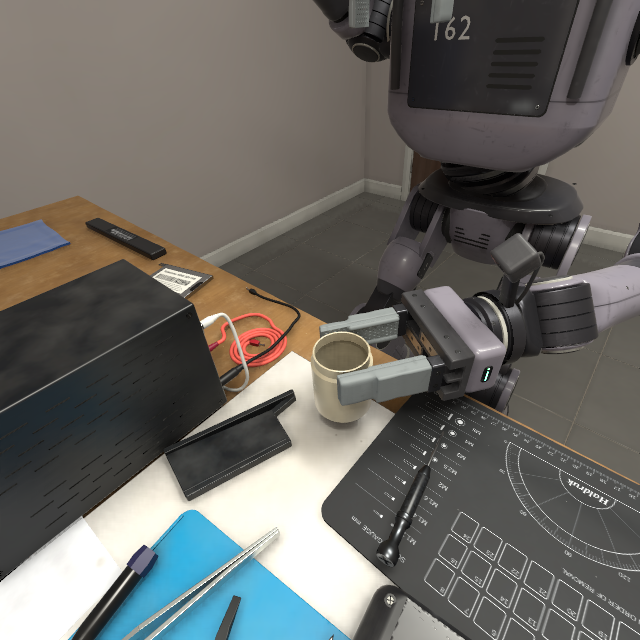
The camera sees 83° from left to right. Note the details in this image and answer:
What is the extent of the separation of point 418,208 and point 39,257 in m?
0.838

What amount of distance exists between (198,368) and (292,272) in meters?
1.709

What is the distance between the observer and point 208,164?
6.002ft

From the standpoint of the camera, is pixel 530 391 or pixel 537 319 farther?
pixel 530 391

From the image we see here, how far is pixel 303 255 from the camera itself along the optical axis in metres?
2.156

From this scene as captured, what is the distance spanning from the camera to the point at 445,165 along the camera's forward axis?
803 millimetres

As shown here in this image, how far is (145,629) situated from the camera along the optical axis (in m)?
0.237

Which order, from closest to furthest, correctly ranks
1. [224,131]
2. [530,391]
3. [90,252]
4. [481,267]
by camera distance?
[90,252]
[530,391]
[224,131]
[481,267]

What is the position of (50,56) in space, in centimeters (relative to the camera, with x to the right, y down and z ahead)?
(-92.6, -90.5, 124.2)

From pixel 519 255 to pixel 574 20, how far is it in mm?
418

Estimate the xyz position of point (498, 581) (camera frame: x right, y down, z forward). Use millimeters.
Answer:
(123, 180, 250)

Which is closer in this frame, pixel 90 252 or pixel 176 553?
pixel 176 553

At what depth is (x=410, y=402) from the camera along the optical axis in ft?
1.221

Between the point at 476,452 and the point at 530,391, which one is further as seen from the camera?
the point at 530,391

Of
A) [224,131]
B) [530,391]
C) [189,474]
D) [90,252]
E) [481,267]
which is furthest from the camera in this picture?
[481,267]

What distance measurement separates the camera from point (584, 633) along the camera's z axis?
22.6 centimetres

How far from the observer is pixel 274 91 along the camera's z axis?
1953mm

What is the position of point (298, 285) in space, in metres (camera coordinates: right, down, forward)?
(-0.114, -0.182, 1.910)

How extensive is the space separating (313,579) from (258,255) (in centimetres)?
204.7

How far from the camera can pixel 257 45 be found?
178.1cm

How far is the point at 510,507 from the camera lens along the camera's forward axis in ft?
0.939

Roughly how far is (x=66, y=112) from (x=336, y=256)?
1.357 m

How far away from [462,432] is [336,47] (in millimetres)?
2504
